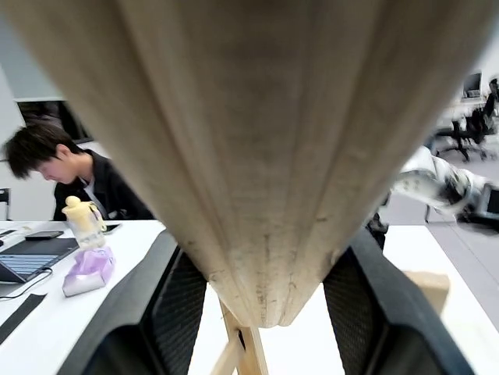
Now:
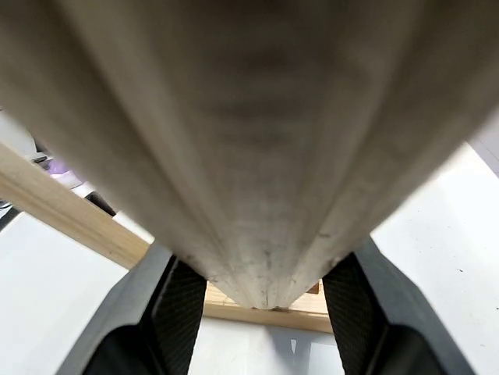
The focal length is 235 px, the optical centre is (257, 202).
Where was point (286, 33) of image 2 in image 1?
out of view
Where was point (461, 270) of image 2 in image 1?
out of view
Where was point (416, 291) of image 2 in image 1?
on the gripper
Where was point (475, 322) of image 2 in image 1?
out of view
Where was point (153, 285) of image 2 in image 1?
on the gripper
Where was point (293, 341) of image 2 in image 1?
out of view
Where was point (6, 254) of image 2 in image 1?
out of view
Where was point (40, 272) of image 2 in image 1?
out of view
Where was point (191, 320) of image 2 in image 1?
on the gripper
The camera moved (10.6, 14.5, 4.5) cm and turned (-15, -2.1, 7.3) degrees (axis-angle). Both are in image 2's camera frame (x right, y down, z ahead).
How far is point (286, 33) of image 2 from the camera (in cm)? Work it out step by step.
Same point in image 1: out of view, so can't triangulate
Estimated depth ~ 3.1 cm
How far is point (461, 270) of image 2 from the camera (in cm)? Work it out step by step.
Same point in image 1: out of view, so can't triangulate
Estimated depth ~ 20.2 cm
